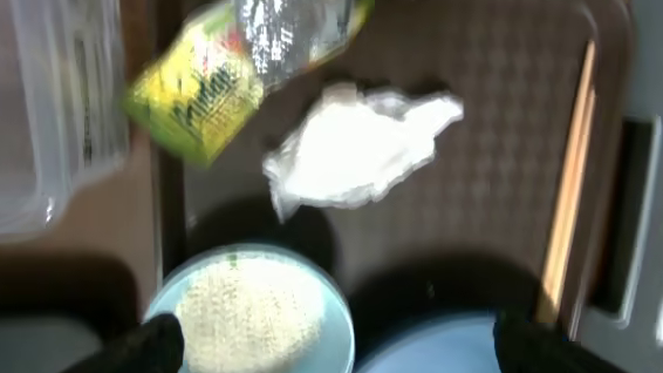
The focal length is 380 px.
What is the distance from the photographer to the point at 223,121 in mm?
220

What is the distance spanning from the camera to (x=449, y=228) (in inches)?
10.42

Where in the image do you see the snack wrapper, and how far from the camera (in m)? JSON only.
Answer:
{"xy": [197, 86], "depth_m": 0.209}

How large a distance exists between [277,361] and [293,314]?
3.8cm

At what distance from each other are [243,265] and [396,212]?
0.347 ft

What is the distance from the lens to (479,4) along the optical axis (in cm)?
23.9

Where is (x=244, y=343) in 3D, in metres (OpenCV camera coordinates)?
(-0.057, 0.102, 0.246)

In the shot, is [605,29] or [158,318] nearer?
[158,318]

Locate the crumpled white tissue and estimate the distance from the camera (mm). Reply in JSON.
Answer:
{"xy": [355, 150], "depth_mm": 230}

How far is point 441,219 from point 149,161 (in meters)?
0.19

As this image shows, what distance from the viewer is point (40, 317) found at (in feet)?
0.75

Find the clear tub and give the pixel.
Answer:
[33,124]

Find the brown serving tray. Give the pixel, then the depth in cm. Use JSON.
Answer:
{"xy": [494, 90], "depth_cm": 25.1}

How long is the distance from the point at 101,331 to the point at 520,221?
0.29m

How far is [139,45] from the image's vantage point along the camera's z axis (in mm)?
219

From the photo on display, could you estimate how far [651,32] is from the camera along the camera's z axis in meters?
0.24

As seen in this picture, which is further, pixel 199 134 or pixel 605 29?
pixel 605 29

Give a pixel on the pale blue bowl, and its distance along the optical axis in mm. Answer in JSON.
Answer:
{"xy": [340, 336], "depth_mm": 231}

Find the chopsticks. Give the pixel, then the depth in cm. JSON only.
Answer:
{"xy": [572, 184], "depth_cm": 26.7}

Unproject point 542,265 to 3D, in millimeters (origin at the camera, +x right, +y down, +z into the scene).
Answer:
(159, 59, 279)

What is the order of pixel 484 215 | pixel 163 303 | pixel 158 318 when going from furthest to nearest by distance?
pixel 484 215 → pixel 163 303 → pixel 158 318

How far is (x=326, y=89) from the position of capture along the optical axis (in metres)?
0.24

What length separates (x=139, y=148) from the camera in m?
0.23
